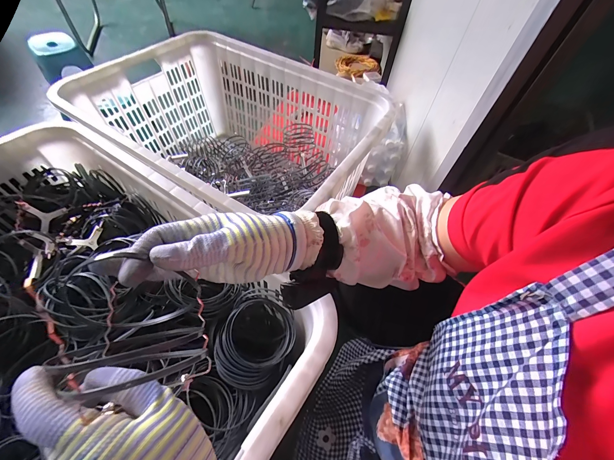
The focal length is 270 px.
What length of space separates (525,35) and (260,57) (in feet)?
2.375

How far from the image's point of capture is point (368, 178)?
1.104 meters

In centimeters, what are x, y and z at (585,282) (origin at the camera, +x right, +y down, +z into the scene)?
(17.6, 3.4, 17.0)

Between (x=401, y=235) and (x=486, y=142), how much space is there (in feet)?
1.491

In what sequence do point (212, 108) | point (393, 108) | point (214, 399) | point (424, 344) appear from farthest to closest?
1. point (212, 108)
2. point (393, 108)
3. point (214, 399)
4. point (424, 344)

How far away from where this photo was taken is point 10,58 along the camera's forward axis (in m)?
1.377

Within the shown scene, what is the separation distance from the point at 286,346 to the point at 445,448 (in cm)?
29.2

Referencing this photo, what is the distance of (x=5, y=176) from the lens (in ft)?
1.952

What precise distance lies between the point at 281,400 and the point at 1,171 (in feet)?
2.504

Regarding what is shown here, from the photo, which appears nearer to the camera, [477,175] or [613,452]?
[613,452]

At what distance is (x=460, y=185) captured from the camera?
2.303 feet

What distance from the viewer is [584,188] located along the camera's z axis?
0.603 ft

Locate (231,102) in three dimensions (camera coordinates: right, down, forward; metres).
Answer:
(-0.309, -0.522, 1.095)

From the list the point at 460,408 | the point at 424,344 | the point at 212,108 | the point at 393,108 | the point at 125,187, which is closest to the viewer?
the point at 460,408

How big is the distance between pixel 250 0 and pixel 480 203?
109.84 inches

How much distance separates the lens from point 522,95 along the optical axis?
525 millimetres

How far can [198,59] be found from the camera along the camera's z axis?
3.219 feet

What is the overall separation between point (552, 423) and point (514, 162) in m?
1.011

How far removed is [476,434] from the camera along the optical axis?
0.196 metres

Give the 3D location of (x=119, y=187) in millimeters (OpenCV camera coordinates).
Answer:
(-459, -104, 660)

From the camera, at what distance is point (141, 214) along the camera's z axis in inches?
24.51

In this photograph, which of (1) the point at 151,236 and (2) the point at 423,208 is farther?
(2) the point at 423,208

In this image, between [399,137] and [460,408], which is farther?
[399,137]
